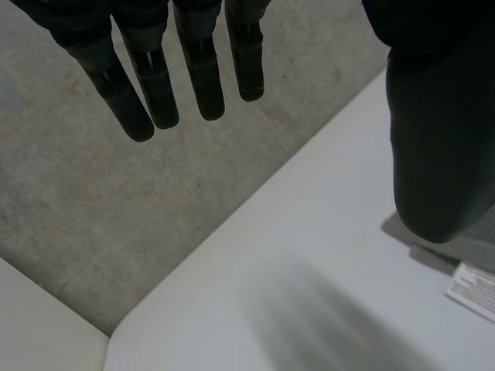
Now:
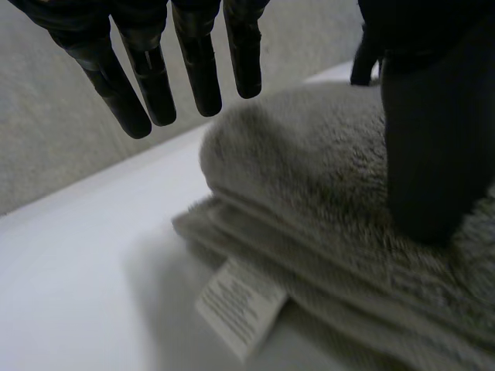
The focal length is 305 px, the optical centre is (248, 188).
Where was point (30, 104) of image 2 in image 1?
[218, 134]
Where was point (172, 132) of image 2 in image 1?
[321, 121]
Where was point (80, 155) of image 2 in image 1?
[259, 163]
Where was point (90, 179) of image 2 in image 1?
[275, 180]
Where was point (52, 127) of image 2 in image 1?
[235, 147]
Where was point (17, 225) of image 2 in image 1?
[250, 228]
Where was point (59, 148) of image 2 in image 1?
[244, 162]
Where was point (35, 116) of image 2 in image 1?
[222, 142]
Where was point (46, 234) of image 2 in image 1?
[292, 228]
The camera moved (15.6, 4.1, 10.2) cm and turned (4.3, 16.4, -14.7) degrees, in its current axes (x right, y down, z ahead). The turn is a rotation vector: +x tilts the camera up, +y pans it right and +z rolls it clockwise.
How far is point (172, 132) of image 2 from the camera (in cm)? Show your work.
Match in image 1: (321, 121)
Lens distortion: small
Without the rotation = (321, 121) rotated by (-4.3, -16.4, 14.7) degrees = (244, 155)
Shift in x = 244 - 172 = 72 px
Pixels from centre = 244 - 248 = -4 px
Depth = (focal length * move right - pixels from centre * move ahead) / shift = (305 * 15.6 - (-4) * 10.2) / 72 = (4758 - (-40.8)) / 72 = 4798.8 / 72 = 66.7 cm
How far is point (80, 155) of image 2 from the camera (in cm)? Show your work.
Match in image 1: (259, 163)
Lens distortion: small
Without the rotation = (259, 163) rotated by (-4.3, -16.4, 14.7) degrees = (174, 178)
Shift in x = 174 - 80 = 94 px
Pixels from centre = 174 - 248 = -74 px
Depth = (focal length * move right - pixels from centre * move ahead) / shift = (305 * 15.6 - (-74) * 10.2) / 94 = (4758 - (-754.8)) / 94 = 5512.8 / 94 = 58.6 cm
